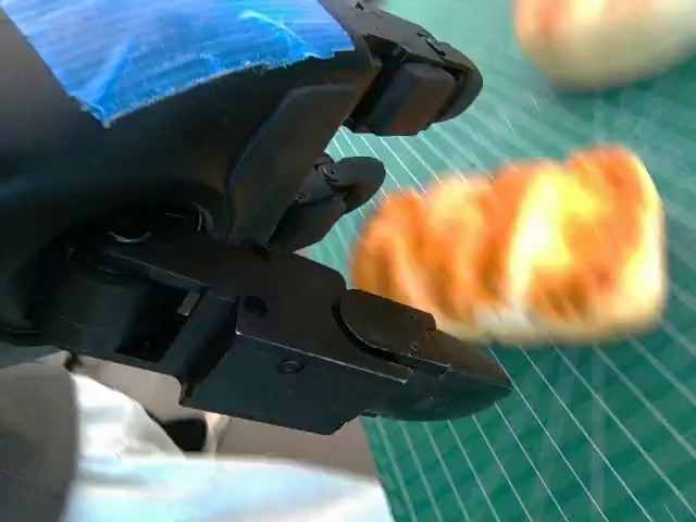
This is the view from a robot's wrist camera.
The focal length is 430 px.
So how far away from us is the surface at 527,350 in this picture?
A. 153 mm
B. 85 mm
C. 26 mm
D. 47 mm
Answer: A. 153 mm
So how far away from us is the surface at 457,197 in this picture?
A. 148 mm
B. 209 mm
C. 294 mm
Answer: A. 148 mm
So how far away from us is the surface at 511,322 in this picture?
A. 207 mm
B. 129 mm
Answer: B. 129 mm
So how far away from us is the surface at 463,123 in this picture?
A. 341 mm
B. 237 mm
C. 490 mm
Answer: B. 237 mm
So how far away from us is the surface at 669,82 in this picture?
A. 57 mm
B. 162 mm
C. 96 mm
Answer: B. 162 mm
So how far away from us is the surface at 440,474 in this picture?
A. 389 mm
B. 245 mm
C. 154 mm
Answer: C. 154 mm
